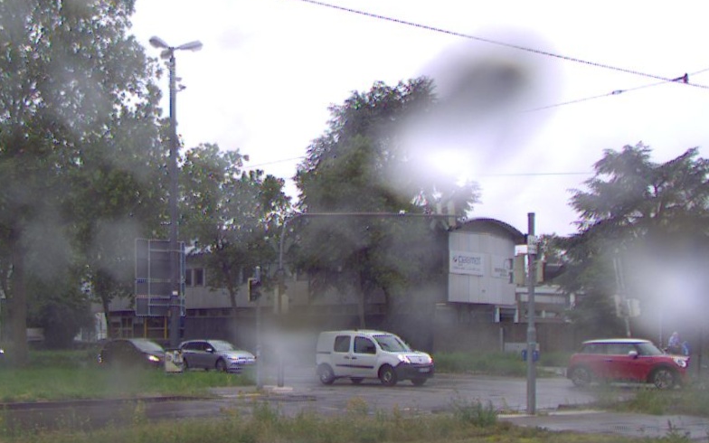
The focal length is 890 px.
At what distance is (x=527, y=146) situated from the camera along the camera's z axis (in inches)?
704

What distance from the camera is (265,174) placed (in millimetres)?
60268

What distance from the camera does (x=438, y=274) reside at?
6315cm

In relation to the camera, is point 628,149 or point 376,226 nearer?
point 376,226

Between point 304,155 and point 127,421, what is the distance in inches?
2083

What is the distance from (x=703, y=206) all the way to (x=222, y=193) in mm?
43916

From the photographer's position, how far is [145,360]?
33.9m

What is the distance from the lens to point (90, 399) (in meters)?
18.1

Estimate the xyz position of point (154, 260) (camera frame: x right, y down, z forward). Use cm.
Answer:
(-709, 126, 3106)

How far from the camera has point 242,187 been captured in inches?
2361

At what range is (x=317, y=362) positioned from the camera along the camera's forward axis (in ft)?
102

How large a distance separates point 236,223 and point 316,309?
15178mm

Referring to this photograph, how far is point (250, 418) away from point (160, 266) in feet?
65.2

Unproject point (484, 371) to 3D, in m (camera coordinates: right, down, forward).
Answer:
(5.31, 6.04, 38.22)

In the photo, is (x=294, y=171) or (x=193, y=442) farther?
(x=294, y=171)

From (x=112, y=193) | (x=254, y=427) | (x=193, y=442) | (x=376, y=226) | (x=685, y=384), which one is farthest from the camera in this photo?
(x=376, y=226)

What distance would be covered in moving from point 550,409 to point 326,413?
5523 millimetres

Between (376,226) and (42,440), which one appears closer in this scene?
(42,440)

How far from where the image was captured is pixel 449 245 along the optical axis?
63664 millimetres

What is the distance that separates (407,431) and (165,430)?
357 cm

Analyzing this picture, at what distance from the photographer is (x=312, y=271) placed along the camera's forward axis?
2558 inches

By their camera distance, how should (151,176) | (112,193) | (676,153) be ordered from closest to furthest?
1. (112,193)
2. (151,176)
3. (676,153)

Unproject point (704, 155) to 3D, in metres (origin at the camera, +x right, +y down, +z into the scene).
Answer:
(28.70, -4.99, 82.37)
